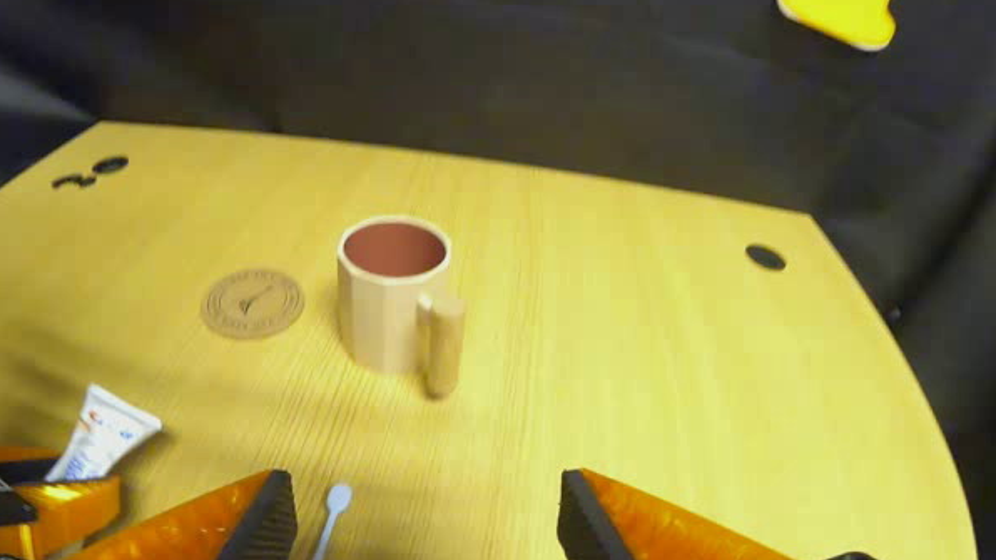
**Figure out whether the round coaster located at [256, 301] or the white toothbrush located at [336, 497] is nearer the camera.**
the white toothbrush

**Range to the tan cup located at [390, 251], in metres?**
0.406 metres

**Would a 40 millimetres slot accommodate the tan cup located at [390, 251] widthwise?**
nope

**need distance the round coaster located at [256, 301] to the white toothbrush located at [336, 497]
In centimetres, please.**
21.4 centimetres

